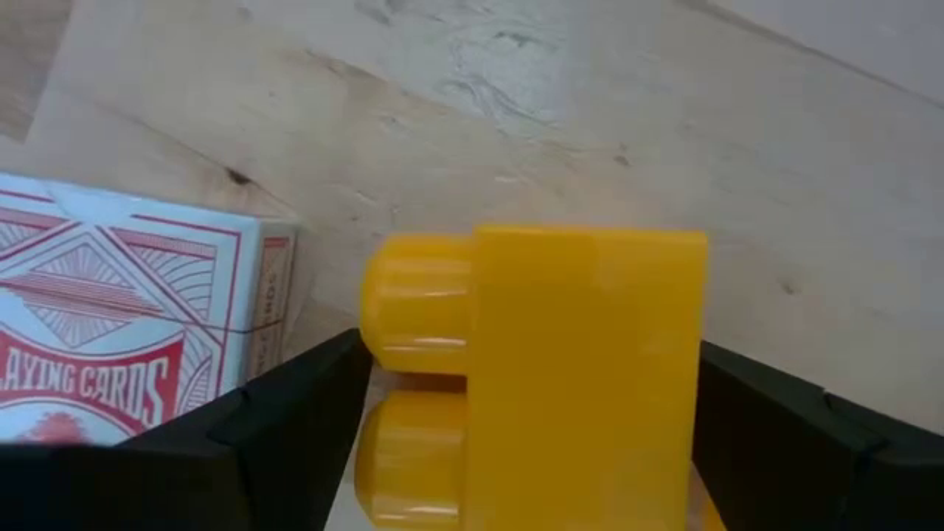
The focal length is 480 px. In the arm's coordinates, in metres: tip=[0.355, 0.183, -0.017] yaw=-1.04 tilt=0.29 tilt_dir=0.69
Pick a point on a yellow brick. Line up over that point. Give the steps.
Yellow brick: pixel (553, 369)
Spot straight below the gripper: (517, 348)
Gap right in the picture: about 0.003 m
Gap up in the picture: about 0.004 m
Picture right, in the arm's axes = (cos(yaw), sin(yaw)) = (cos(-1.04), sin(-1.04)) = (0.506, -0.862)
Picture up, in the arm's axes = (-sin(yaw), cos(yaw)) = (0.862, 0.506)
Move = gap right * picture right + gap up * picture up = 0.003 * (0.506, -0.862) + 0.004 * (0.862, 0.506) = (0.005, -0.001) m
Goal = tip + move = (0.355, 0.183) + (0.005, -0.001) = (0.360, 0.182) m
Distance to move = sqrt(0.005^2 + (-0.001)^2) = 0.005 m
Lined up before the move (within 0.02 m)? 0.005 < 0.02, so yes
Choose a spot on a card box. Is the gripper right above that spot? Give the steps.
Card box: pixel (118, 347)
Spot straight below the gripper: (517, 348)
Gap right in the picture: about -0.078 m
Gap up in the picture: about 0.004 m
Picture right, in the arm's axes = (cos(yaw), sin(yaw)) = (cos(-1.04), sin(-1.04)) = (0.506, -0.862)
Picture up, in the arm's axes = (-sin(yaw), cos(yaw)) = (0.862, 0.506)
Move = gap right * picture right + gap up * picture up = -0.078 * (0.506, -0.862) + 0.004 * (0.862, 0.506) = (-0.036, 0.069) m
Goal = tip + move = (0.355, 0.183) + (-0.036, 0.069) = (0.319, 0.252) m
Distance to move = sqrt((-0.036)^2 + 0.069^2) = 0.078 m
Lined up (within 0.02 m)? 0.078 >= 0.02, so no
